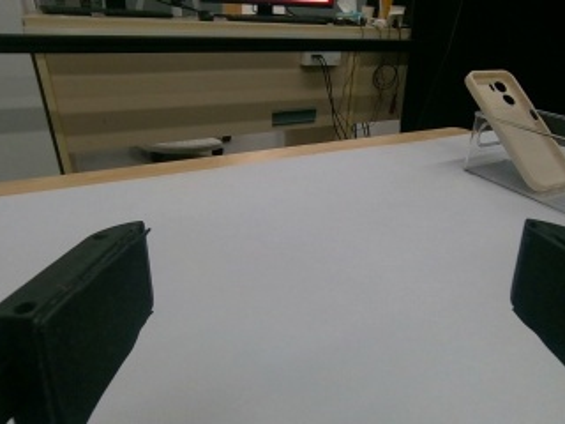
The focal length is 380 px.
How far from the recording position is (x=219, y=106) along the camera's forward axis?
4.916ft

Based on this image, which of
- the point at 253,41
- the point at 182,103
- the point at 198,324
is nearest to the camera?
the point at 198,324

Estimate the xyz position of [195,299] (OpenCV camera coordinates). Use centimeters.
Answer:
(-5.7, 5.8, 25.4)

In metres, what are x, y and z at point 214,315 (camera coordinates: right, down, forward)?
(-0.042, 0.065, 0.241)

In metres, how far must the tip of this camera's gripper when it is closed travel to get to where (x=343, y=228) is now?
0.232

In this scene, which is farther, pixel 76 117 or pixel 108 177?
pixel 76 117

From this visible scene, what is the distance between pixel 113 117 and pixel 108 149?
0.391 feet

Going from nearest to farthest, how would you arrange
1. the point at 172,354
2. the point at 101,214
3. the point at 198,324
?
1. the point at 172,354
2. the point at 198,324
3. the point at 101,214

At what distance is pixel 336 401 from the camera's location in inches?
7.44

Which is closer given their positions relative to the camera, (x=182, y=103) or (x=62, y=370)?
(x=62, y=370)

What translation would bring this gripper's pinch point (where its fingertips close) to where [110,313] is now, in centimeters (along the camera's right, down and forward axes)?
(-4.5, 1.2, -3.8)

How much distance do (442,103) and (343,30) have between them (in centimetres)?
48.0

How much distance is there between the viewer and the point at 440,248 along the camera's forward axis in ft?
1.042

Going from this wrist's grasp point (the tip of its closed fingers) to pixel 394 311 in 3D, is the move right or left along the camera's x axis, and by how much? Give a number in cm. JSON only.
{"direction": "right", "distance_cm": 6.1}

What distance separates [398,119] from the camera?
188.1 centimetres

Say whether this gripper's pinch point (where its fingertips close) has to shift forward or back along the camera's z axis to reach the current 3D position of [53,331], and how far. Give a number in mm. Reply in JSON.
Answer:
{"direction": "back", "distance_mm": 54}

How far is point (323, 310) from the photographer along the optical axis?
24.8 centimetres

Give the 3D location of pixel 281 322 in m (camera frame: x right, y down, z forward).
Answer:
(0.000, 0.068, 0.237)

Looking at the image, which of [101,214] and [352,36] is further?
[352,36]

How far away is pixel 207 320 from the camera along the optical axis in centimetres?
23.7

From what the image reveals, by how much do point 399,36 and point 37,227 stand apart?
5.218 feet

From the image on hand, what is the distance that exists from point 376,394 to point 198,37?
1.076m

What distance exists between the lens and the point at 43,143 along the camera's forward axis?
4.153 ft

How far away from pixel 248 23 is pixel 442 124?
81.9 centimetres

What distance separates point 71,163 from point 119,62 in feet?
1.279

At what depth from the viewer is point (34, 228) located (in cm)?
32.4

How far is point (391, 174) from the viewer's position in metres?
0.464
